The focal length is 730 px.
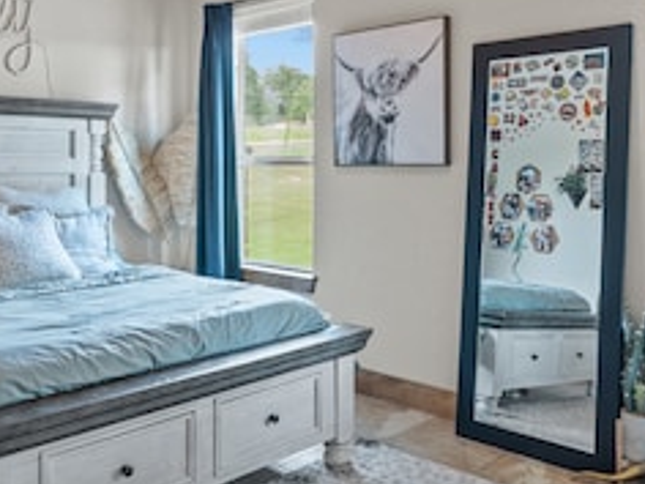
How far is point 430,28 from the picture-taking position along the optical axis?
3557 millimetres

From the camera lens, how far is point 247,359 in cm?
268

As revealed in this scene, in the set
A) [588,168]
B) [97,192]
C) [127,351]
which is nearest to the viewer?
[127,351]

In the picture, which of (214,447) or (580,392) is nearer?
(214,447)

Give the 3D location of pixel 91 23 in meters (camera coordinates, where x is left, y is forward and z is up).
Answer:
(1.44, 4.42, 1.38)

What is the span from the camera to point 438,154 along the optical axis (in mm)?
3613

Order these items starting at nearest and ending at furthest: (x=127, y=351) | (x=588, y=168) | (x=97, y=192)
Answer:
1. (x=127, y=351)
2. (x=588, y=168)
3. (x=97, y=192)

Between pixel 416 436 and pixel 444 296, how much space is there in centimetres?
68

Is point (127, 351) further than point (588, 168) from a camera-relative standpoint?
No

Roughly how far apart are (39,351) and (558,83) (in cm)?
235

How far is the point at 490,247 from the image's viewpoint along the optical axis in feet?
11.2

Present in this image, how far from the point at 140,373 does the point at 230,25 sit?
2.75 metres

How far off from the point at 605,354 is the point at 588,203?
0.62 metres

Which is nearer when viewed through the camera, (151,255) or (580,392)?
(580,392)

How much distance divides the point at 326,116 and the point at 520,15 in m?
1.28

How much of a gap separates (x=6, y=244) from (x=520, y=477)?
242cm

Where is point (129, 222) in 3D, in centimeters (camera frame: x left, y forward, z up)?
(126, 474, 14)

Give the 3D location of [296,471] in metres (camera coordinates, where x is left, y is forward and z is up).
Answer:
(0.10, 3.04, -0.91)

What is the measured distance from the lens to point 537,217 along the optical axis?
10.7ft

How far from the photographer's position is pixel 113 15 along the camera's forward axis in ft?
14.8

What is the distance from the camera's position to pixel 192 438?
2.54 meters

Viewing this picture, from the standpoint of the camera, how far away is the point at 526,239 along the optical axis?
3.30 m

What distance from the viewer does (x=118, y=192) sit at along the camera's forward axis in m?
4.63
